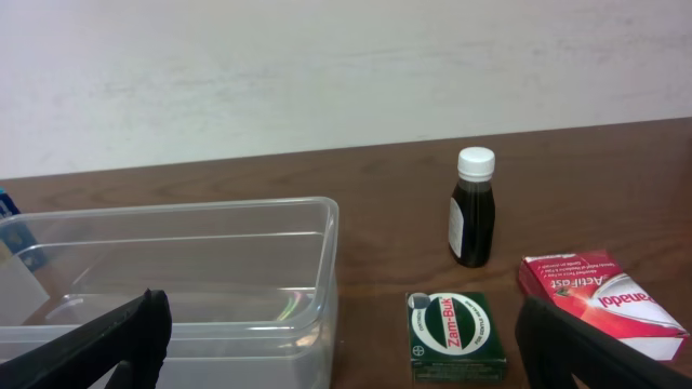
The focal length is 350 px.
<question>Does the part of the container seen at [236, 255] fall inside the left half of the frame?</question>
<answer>Yes.</answer>
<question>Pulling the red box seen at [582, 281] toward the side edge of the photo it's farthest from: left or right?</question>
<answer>Left.</answer>
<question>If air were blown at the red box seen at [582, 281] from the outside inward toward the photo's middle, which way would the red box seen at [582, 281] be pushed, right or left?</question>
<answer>Left.</answer>
